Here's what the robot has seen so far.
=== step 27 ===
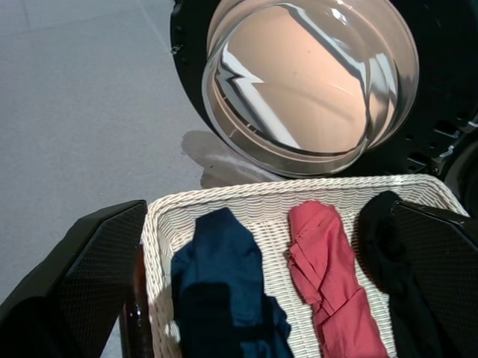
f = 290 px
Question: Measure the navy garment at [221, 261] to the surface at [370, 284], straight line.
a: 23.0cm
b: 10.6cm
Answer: a

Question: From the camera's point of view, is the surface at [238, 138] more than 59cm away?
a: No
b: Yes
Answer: a

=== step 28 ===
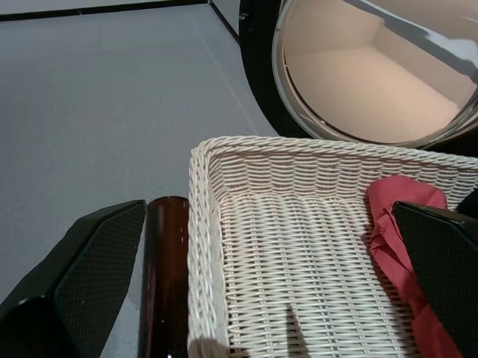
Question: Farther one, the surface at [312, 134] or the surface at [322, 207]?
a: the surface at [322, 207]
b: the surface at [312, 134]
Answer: b

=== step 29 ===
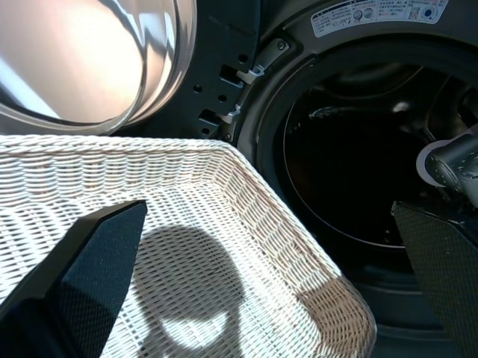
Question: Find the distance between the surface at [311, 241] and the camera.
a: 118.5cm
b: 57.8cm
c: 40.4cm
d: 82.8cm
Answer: c

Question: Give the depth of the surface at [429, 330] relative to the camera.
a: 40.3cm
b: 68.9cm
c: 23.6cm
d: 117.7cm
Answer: a

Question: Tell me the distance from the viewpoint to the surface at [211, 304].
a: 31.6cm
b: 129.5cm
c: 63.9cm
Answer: a

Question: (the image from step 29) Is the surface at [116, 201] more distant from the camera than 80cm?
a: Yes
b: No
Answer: b

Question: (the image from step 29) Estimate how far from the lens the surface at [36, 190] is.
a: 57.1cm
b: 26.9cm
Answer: b

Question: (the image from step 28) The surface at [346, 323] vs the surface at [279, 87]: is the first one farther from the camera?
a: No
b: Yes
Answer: a

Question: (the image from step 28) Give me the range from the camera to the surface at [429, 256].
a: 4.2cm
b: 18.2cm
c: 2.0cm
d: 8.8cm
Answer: d

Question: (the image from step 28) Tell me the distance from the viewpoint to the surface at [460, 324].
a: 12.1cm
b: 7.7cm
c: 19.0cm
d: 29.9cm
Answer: b

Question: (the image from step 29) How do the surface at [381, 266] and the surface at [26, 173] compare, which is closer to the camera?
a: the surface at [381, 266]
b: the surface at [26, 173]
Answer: b

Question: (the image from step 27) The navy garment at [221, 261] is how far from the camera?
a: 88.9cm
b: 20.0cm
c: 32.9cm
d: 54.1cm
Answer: c

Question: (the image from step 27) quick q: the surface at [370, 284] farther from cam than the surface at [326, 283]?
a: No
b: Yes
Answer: b

